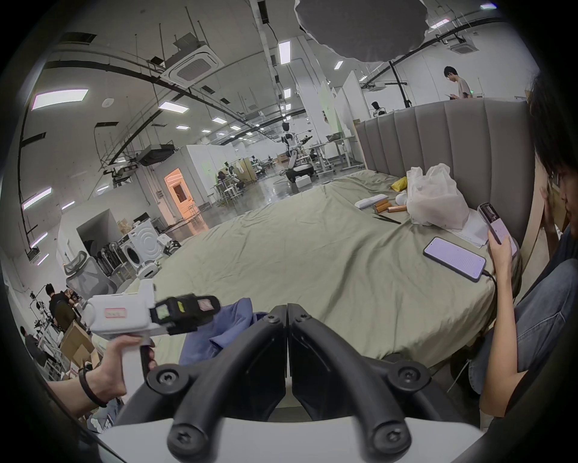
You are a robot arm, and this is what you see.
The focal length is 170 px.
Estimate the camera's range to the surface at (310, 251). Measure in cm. 53.7 cm.
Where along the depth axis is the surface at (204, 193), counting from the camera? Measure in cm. 664.2 cm.
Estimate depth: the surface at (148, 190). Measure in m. 5.859 m.
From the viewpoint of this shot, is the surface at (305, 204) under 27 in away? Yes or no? No.
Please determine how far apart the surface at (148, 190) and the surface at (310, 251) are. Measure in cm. 851.8 cm.
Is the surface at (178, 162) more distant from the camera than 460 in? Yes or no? No.
